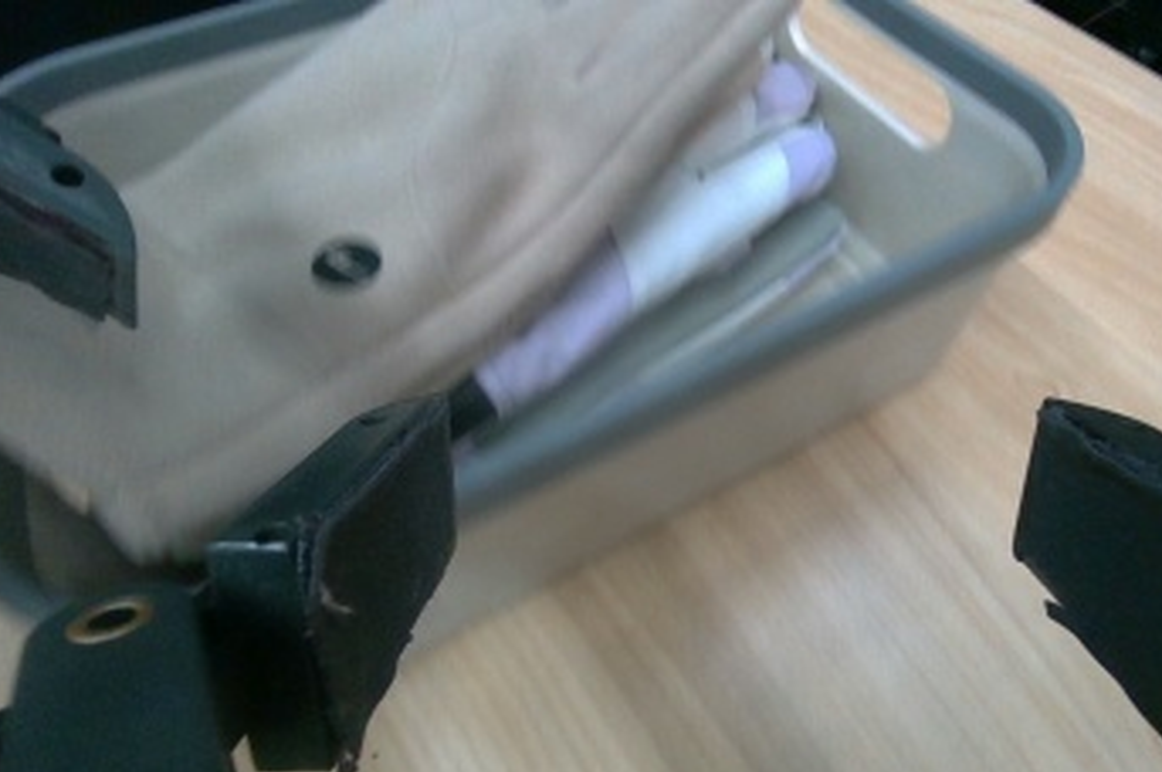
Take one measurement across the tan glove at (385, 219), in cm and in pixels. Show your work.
Actual size ≈ 8.7 cm
Endpoints: (287, 75), (480, 358)
Size in pixels = √((480 − 287)² + (358 − 75)²) = 343 px
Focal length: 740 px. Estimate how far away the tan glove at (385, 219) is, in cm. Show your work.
Depth = focal length × actual size / size in pixels = 740 × 8.7 / 343 = 18.8 cm
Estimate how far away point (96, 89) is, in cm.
22.2
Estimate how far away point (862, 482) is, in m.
0.236
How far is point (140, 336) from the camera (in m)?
0.144
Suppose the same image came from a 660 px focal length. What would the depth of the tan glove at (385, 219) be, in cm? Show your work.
Depth = focal length × actual size / size in pixels = 660 × 8.7 / 343 = 16.7 cm
